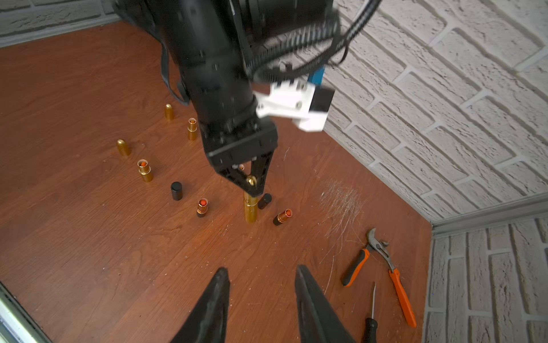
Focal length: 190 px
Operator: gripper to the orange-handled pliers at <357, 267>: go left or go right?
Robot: right
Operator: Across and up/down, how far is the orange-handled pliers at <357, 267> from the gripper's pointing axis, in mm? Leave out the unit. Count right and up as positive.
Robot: 208, -298
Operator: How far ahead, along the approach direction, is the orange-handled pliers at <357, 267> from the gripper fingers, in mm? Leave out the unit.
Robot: 240
